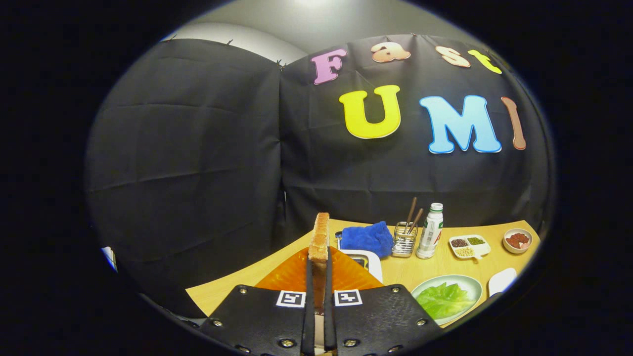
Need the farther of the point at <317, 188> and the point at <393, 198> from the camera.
point at <317, 188>
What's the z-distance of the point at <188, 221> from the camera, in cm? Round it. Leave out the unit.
54
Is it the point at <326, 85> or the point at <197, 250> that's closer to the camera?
point at <197, 250>
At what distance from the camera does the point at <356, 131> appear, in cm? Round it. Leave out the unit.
73
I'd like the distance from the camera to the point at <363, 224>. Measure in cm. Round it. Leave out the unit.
75
